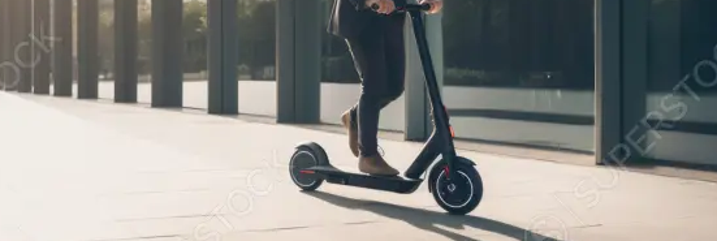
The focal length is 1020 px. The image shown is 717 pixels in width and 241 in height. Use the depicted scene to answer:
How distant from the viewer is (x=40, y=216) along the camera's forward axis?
4890 mm

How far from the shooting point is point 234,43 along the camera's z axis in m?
14.5

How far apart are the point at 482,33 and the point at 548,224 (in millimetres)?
6963

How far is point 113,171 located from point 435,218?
2.95 m

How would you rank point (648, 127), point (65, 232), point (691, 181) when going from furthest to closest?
point (648, 127), point (691, 181), point (65, 232)

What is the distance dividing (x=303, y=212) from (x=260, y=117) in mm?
8675

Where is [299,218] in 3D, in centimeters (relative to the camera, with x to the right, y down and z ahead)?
(-28, 47, 489)

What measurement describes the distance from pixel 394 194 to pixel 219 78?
9351 mm

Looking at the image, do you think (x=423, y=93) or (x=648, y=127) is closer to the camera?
(x=648, y=127)

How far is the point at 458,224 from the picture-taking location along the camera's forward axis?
15.4ft

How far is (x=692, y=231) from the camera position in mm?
4605

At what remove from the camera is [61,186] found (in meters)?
6.09

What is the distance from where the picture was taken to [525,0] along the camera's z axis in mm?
11798

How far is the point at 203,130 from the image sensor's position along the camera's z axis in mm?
11215

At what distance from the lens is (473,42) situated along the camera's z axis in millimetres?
11495

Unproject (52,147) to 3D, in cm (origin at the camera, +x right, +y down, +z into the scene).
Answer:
(-277, 25, 906)

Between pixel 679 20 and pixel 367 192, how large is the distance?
485 cm

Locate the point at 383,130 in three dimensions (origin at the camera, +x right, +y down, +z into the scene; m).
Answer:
(0.26, 0.11, 11.05)

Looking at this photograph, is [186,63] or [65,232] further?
[186,63]

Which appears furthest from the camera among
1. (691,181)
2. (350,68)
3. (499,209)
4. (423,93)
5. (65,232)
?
(350,68)

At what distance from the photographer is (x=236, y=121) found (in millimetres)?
12984

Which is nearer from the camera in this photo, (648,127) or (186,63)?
(648,127)

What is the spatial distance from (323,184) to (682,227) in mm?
2343
